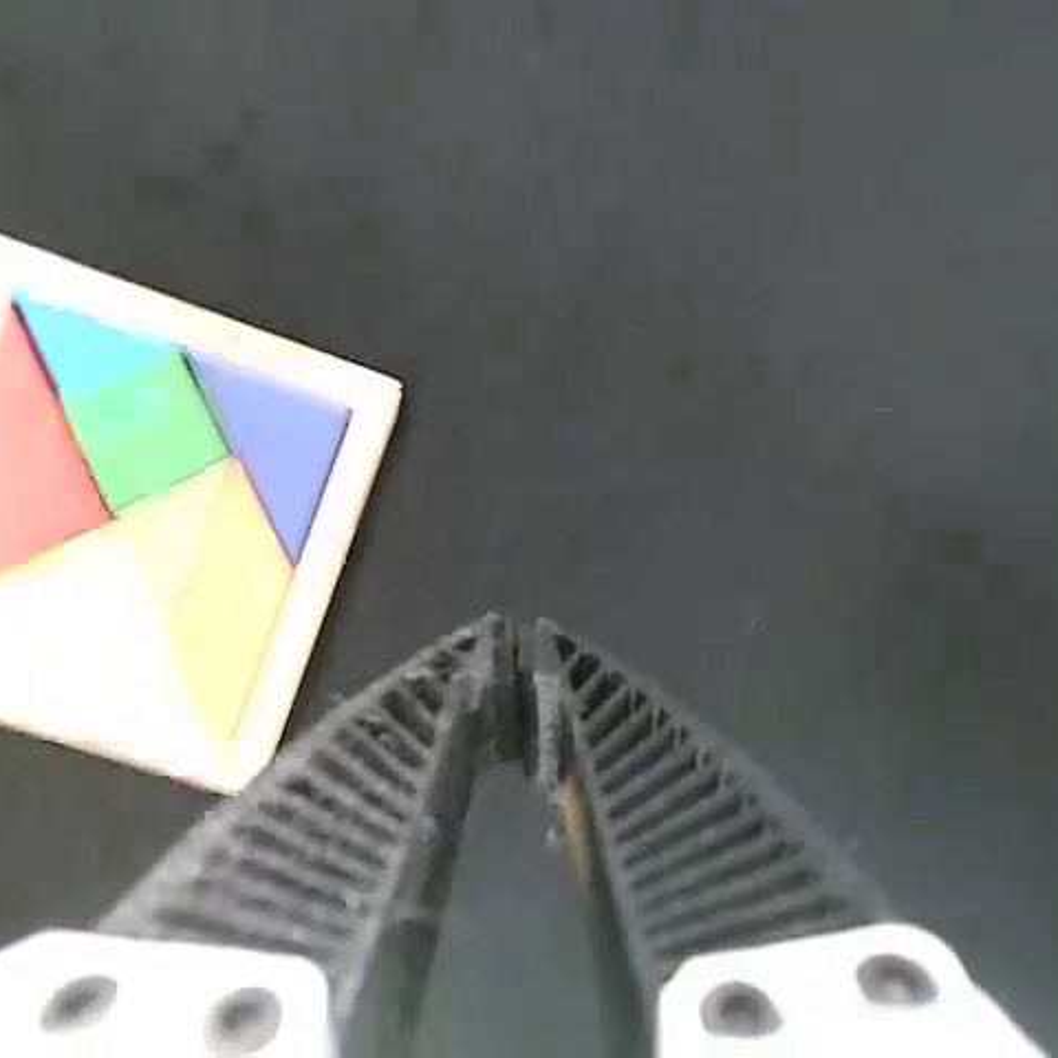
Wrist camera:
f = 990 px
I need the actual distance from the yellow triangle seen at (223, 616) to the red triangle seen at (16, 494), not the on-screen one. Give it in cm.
6.3 centimetres

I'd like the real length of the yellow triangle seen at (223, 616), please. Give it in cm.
6.0 centimetres

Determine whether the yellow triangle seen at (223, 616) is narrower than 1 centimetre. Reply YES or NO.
NO

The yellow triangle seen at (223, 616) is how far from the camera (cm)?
27.8 centimetres

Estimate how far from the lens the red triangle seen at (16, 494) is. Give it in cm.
27.1 centimetres

